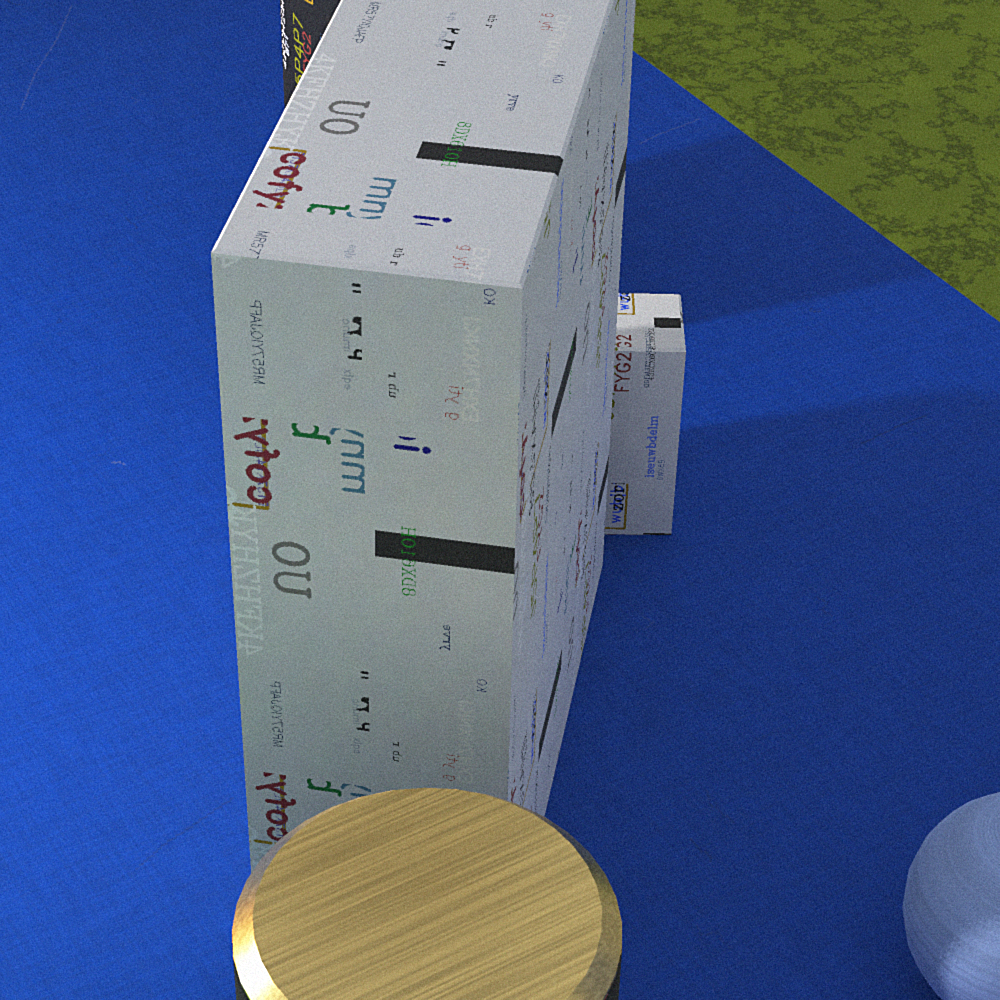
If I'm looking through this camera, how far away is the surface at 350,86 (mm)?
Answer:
512 mm.
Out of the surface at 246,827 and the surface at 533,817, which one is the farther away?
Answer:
The surface at 246,827.
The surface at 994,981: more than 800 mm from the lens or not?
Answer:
No.
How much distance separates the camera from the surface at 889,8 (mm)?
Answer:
2573 mm.
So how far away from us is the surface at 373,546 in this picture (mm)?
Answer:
498 mm.
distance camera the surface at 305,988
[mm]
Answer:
440 mm.
